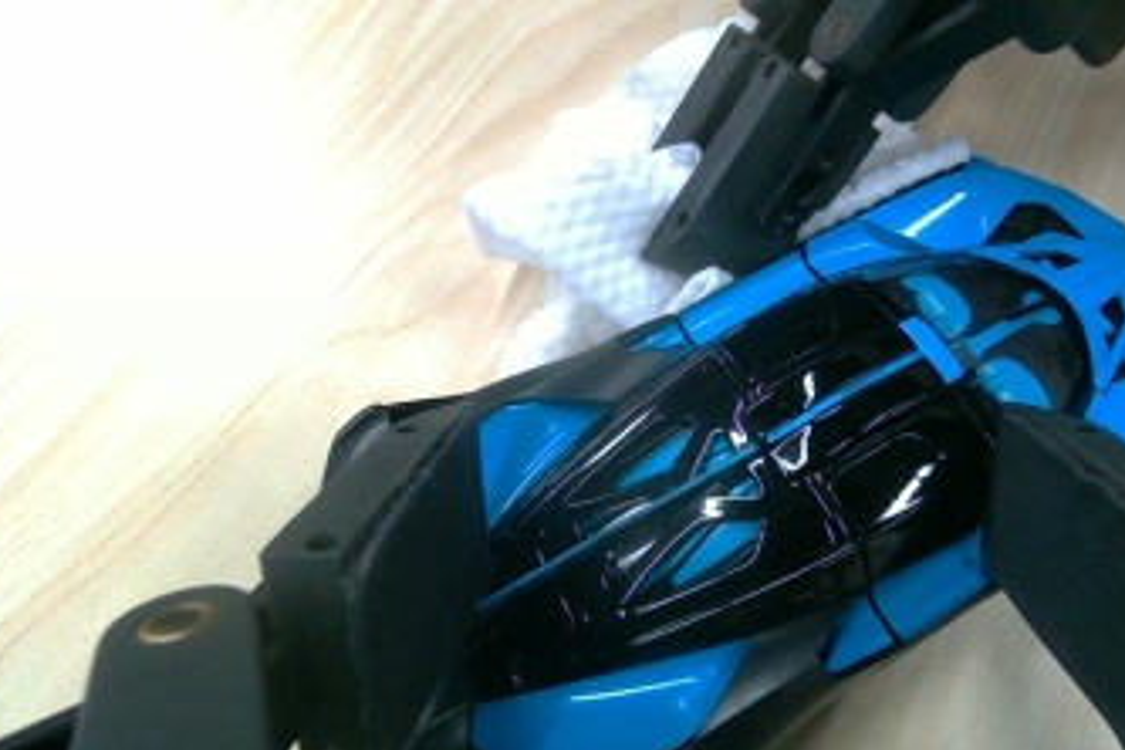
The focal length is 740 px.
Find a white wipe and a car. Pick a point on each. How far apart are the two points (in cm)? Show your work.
White wipe: pixel (562, 214), depth ≈ 12.5 cm
Car: pixel (673, 535), depth ≈ 9.8 cm
Difference in the image plane ≈ 5.3 cm
Depth difference = 12.5 − 9.8 = 2.7 cm
Distance = √(difference in the image plane² + depth difference²) = √(5.3² + 2.7²) = 5.9 cm
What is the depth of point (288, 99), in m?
0.180
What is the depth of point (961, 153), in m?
0.138
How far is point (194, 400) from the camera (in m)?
0.145
